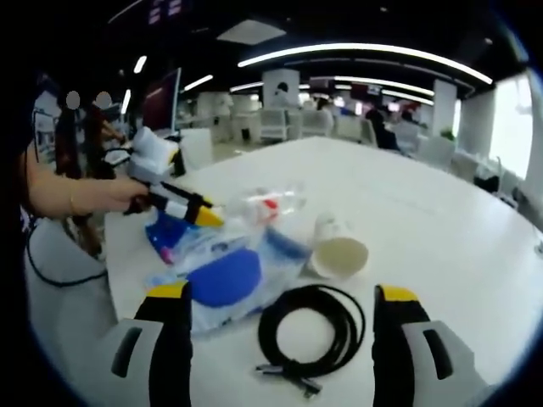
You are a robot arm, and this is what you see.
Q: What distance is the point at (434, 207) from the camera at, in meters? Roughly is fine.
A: 0.36 meters or so.
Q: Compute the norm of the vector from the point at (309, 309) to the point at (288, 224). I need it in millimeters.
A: I'd say 167 millimeters.
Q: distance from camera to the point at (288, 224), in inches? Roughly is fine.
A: The point at (288, 224) sits about 13 inches away.
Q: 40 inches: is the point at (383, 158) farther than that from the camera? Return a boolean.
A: false
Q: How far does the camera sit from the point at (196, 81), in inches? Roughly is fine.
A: Its depth is about 155 inches.
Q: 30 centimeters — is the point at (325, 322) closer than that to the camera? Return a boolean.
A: true
